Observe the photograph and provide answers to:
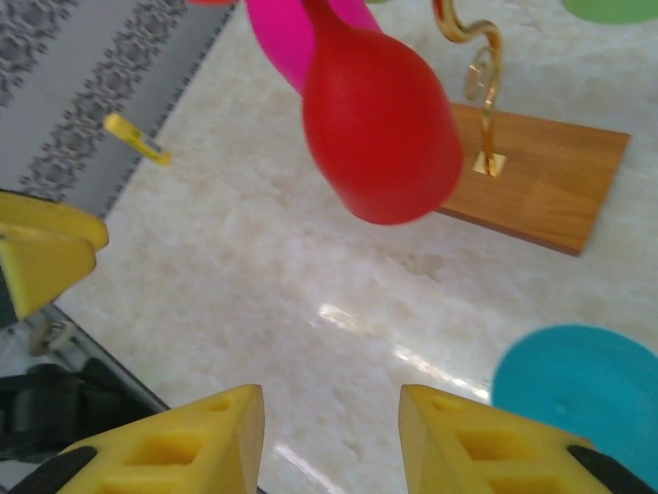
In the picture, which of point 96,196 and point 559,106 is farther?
point 96,196

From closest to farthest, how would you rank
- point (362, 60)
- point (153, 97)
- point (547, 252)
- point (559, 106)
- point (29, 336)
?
point (362, 60), point (547, 252), point (559, 106), point (29, 336), point (153, 97)

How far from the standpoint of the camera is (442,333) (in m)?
0.387

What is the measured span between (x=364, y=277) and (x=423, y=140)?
259 millimetres

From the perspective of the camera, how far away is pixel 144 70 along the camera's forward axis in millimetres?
699

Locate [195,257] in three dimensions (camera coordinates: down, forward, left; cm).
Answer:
(0.9, 54.9, 18.1)

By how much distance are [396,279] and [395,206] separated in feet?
0.683

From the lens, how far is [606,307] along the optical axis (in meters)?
0.341

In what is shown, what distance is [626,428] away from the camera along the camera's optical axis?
0.205 m

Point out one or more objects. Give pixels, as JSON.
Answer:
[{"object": "red wine glass", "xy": [380, 124]}]

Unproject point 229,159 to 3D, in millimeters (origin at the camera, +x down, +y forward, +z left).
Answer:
(-134, 589, 145)

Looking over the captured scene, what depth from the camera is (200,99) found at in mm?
667

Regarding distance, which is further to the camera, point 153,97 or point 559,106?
point 153,97

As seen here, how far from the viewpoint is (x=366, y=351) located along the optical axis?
0.411 meters

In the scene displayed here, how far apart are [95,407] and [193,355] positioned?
0.116 metres

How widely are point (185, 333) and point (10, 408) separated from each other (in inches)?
7.23

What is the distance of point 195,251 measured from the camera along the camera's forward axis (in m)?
0.553

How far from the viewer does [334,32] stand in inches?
6.35
